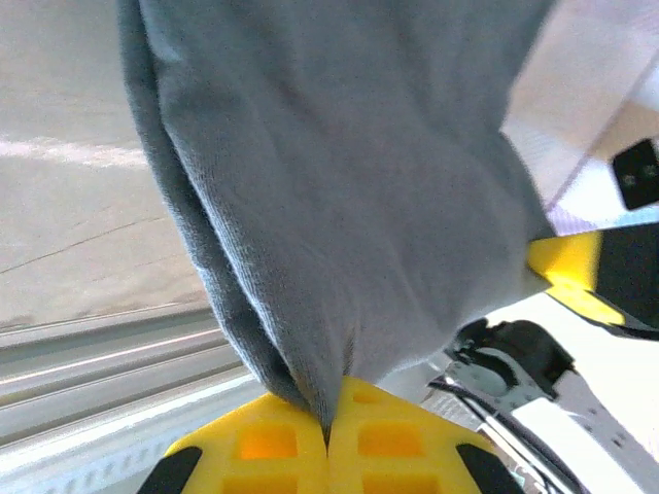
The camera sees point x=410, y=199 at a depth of 184 mm.
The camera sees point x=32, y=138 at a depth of 130 mm.
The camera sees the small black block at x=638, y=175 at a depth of 260 mm.
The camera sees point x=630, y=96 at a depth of 534 mm.
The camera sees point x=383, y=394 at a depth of 80 mm.
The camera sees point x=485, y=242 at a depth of 214 mm.
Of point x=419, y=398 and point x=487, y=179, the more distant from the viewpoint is point x=419, y=398.
